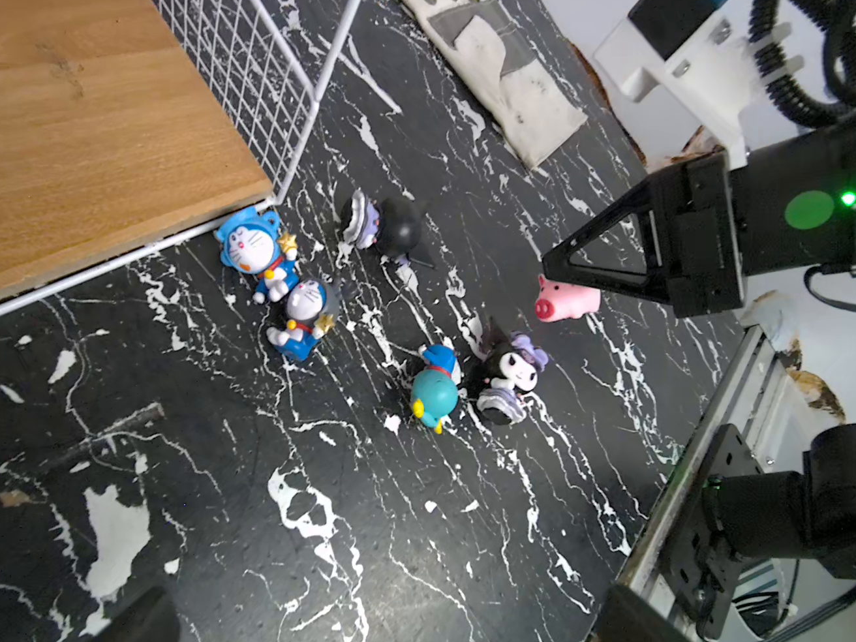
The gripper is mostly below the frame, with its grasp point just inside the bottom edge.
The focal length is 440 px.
The lateral offset of the pink pig from the gripper fingertips is 11.3 centimetres to the right.
For the fingertips to be even with the pink pig, the arm must advance 20.5 centimetres.
